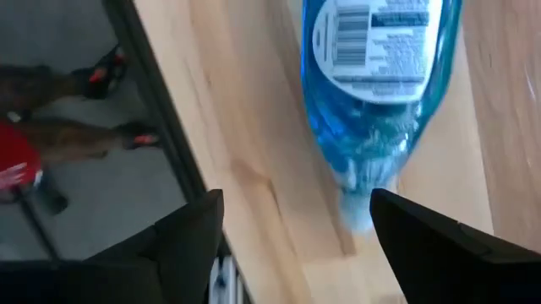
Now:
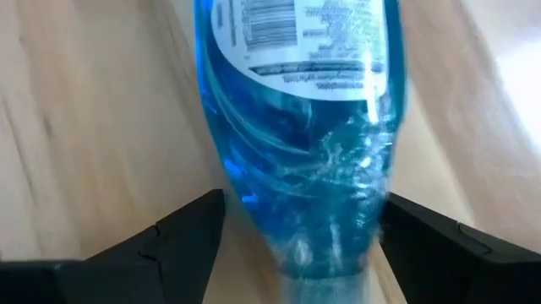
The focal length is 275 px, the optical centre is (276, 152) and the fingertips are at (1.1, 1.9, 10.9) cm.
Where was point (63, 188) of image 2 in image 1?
[217, 116]
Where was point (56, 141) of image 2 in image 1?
[213, 91]
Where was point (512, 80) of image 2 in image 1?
out of view
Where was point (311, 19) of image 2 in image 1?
[376, 48]
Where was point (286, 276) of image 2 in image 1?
[340, 190]
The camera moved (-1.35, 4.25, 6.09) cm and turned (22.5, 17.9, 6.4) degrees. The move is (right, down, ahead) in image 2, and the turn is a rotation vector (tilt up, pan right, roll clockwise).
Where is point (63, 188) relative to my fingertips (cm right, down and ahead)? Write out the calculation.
Match in image 1: (217, 116)
Lens distortion: small
With the camera's turn undone = (217, 116) rotated by (-22.5, -17.9, -6.4) degrees = (114, 243)
Shift in y = 243 - 188 = 55 px
Pixels from centre = 243 - 152 = 91 px
Depth = (focal length * move down - pixels from centre * move ahead) / shift = (275 * 4.25 - 91 * 6.09) / 55 = (1168.75 - 554.19) / 55 = 614.56 / 55 = 11.2 cm
Right of the camera = (x - centre x) * depth / focal length = (63 - 276) * 11.2 / 275 = -8.7 cm
Down from the camera = (y - centre y) * depth / focal length = (188 - 152) * 11.2 / 275 = 1.5 cm
From the fingertips = (right, down, depth) - fingertips = (-8.7, 1.5, 11.2) - (1.1, 1.9, 10.9) = (-9.8, -0.4, 0.3) cm
If I closed now, would that point be between the fingertips? no
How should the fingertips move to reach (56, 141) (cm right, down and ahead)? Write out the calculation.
Match in image 1: (213, 91)
Lens distortion: small
With the camera's turn undone = (213, 91) rotated by (-22.5, -17.9, -6.4) degrees = (111, 214)
Shift in y = 214 - 141 = 73 px
Pixels from centre = 214 - 152 = 62 px
Depth = (focal length * move down - pixels from centre * move ahead) / shift = (275 * 4.25 - 62 * 6.09) / 73 = (1168.75 - 377.58) / 73 = 791.17 / 73 = 10.8 cm
Right of the camera ≈ -8.8 cm
Down from the camera ≈ -0.4 cm
From the fingertips = (right, down, depth) - fingertips = (-8.8, -0.4, 10.8) - (1.1, 1.9, 10.9) = (-9.9, -2.3, -0.1) cm
If I closed now, would that point be between the fingertips? no
